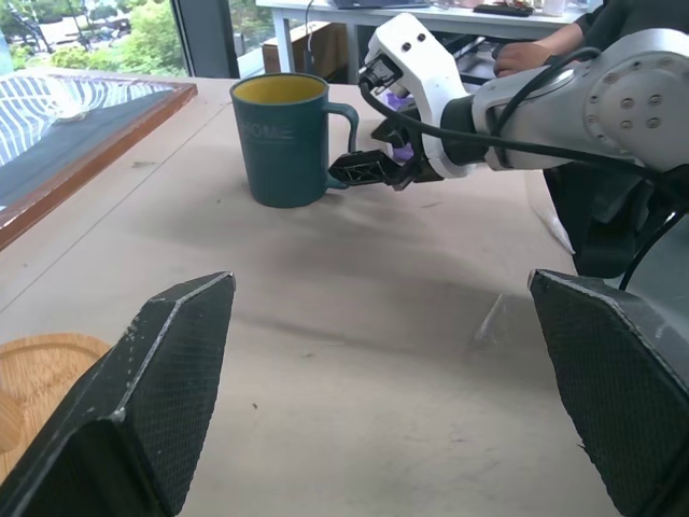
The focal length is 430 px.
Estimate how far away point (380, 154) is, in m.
0.33
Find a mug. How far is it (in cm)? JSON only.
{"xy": [281, 108], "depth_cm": 30.1}
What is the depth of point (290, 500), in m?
0.18
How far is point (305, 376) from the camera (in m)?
0.23
